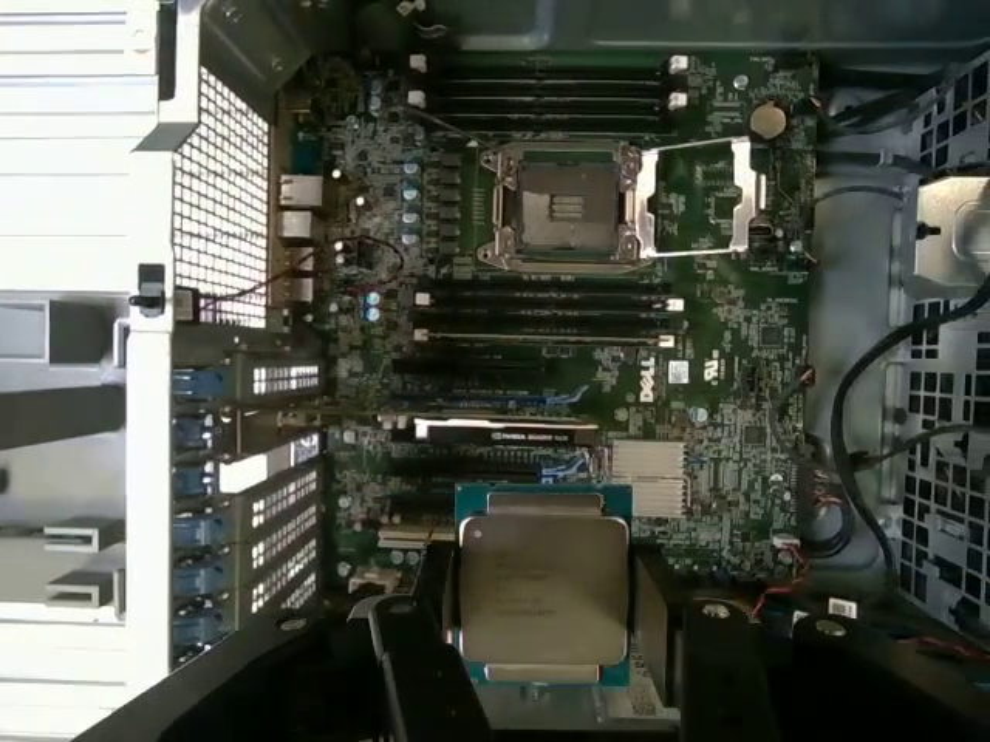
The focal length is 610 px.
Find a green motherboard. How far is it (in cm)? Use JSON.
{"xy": [514, 340], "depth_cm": 36.3}
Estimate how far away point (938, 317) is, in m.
0.310
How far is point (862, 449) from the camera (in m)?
0.374
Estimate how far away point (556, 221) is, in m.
0.360
